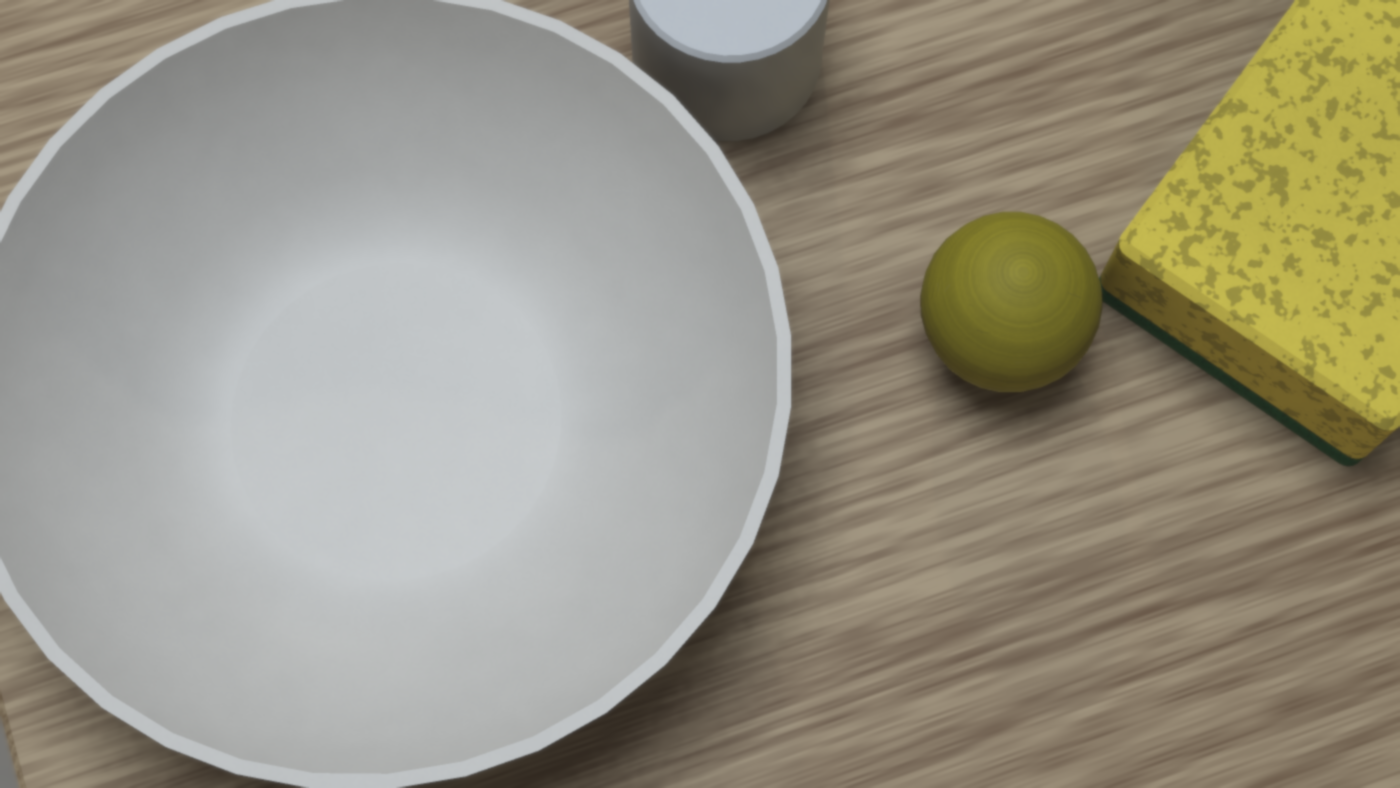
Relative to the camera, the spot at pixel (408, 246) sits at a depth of 52.4 cm.
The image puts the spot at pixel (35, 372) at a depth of 49.0 cm.
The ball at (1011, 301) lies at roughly 48.4 cm from the camera.
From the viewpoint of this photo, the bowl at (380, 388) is 51.4 cm away.
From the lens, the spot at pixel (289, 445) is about 51.0 cm away.
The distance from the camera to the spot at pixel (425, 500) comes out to 50.7 cm.
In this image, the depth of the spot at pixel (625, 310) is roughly 51.3 cm.
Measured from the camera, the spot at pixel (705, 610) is 45.9 cm away.
